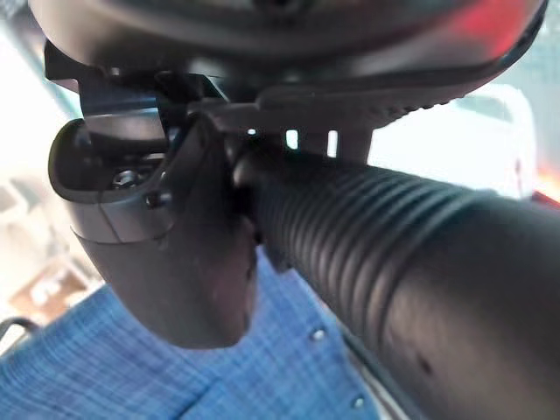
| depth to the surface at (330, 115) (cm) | 6 |
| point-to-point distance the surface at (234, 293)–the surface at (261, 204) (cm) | 3 |
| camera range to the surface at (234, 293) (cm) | 8 |
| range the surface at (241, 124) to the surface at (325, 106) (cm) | 2 |
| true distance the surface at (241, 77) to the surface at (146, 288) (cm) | 5 |
